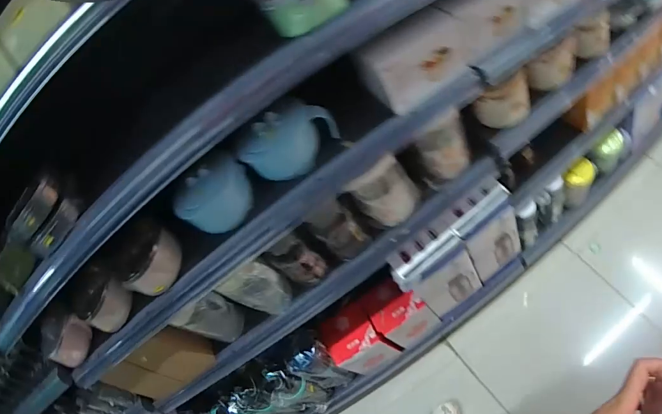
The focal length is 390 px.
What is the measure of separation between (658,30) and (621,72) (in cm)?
31.5

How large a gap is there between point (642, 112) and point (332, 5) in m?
1.408

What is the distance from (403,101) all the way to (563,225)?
1.077m

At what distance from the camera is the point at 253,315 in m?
1.000

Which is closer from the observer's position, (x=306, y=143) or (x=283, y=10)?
(x=283, y=10)

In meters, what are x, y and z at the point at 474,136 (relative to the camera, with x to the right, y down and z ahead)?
(0.342, -0.168, 0.889)

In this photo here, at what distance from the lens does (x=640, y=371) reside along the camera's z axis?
0.266 metres

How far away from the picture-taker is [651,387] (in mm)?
285

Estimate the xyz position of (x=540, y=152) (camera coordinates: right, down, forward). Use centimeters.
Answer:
(65.6, -16.6, 110.5)

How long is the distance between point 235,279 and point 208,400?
69.0 centimetres

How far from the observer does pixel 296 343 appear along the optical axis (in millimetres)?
1158

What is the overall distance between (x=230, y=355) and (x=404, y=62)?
32.77 inches

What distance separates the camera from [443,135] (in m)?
0.835

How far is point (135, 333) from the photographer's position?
0.771 meters

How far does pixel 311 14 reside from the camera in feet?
1.697

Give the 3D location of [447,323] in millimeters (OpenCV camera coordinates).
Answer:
(411, 443, 1370)

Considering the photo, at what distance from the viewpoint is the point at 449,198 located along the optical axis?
37.82 inches

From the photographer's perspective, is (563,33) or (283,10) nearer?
(283,10)

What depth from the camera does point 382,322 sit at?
1.238 metres

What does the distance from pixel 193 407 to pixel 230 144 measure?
3.327 ft
